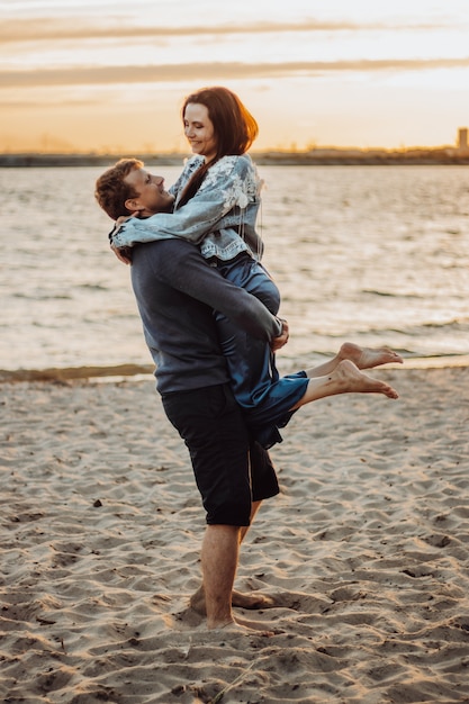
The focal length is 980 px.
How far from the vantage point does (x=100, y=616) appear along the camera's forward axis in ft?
15.1

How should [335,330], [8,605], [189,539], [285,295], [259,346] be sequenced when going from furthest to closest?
[285,295] → [335,330] → [189,539] → [8,605] → [259,346]

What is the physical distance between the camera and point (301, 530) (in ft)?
19.2

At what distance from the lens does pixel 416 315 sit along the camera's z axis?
59.6 ft

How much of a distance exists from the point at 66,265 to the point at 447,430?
21111 mm

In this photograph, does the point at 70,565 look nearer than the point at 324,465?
Yes

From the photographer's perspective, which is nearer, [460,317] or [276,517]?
[276,517]

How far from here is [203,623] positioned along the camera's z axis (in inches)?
176

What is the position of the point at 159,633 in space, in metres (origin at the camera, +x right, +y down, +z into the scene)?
(-0.34, 1.26, 4.37)

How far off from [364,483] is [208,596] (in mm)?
2651

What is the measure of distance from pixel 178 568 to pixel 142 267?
6.86 feet

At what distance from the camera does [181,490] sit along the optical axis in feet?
21.9

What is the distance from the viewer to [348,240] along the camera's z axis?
38969 mm

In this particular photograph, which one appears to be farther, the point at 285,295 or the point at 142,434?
the point at 285,295

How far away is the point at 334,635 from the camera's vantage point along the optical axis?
4328 millimetres

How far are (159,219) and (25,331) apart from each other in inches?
511

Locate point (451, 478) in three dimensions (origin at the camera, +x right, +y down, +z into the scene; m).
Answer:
(1.47, 0.86, 6.64)

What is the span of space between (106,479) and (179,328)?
3.29 meters

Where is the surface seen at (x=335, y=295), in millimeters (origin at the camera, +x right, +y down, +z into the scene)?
(2232, -1252, 21609)

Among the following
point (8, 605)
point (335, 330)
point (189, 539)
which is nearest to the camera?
point (8, 605)

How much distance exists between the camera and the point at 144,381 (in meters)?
10.7

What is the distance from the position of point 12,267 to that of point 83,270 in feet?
7.18

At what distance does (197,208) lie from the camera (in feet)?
11.9
